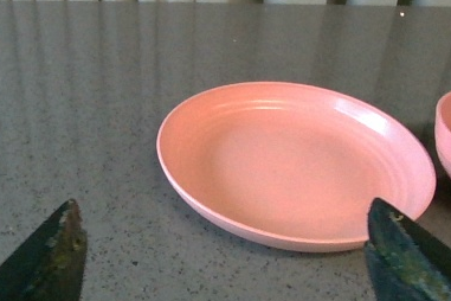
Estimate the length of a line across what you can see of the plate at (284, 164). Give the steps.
True size: about 18.2 cm
Edges: (157, 142), (433, 192)
Size in pixels = sqrt((433 - 157)^2 + (192 - 142)^2) = 280 px
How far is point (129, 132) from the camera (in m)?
0.404
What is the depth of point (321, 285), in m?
0.265
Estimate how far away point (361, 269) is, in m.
0.275
